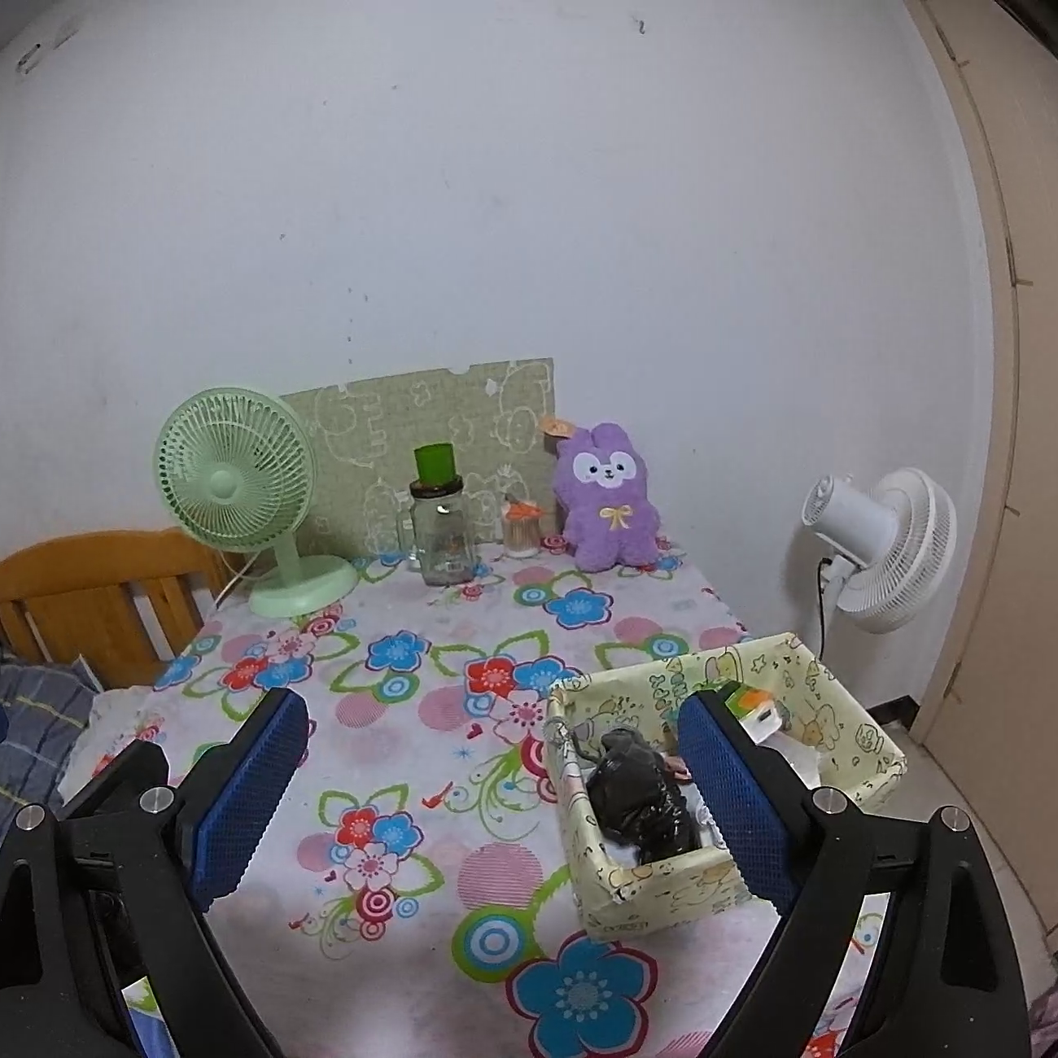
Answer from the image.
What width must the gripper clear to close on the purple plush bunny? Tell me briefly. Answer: 11.8cm wide.
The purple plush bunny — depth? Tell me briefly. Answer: 67.3cm from the camera.
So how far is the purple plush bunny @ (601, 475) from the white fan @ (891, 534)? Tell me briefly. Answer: Best guess: 49.1cm.
